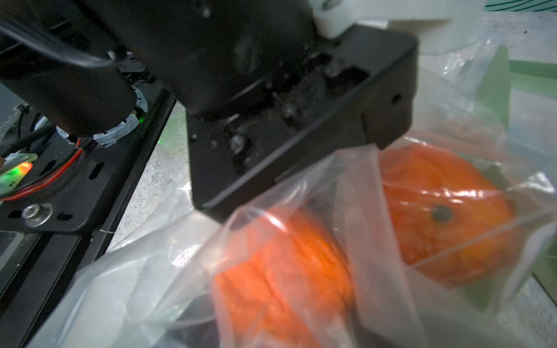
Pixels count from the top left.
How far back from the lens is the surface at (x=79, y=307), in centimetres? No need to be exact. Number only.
12
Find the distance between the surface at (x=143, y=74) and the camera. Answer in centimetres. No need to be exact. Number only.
21
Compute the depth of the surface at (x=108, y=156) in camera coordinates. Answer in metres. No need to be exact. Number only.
0.16
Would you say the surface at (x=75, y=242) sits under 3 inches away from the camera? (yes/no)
No.
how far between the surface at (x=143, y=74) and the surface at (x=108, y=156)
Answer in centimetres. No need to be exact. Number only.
10
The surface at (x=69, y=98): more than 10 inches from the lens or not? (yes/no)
No.
